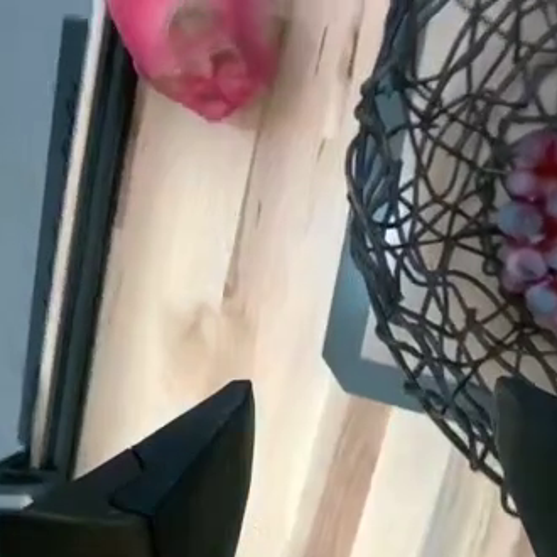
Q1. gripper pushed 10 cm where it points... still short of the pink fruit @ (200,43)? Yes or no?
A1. Yes.

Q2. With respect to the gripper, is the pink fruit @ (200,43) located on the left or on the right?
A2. Left.

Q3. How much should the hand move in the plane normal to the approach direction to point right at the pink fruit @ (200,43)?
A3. Left: 7.5 cm, up: 8.9 cm.

